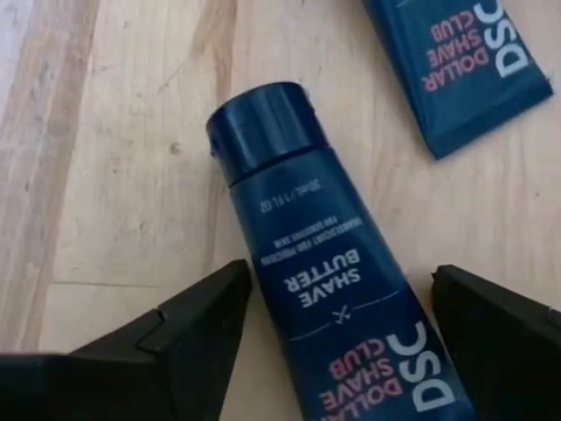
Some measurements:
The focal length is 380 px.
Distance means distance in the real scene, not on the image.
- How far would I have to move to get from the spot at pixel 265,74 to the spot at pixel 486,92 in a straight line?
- 0.068 meters
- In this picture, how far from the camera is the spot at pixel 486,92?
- 0.110 meters
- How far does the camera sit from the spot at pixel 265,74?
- 0.119 meters
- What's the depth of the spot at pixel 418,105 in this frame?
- 0.111 meters
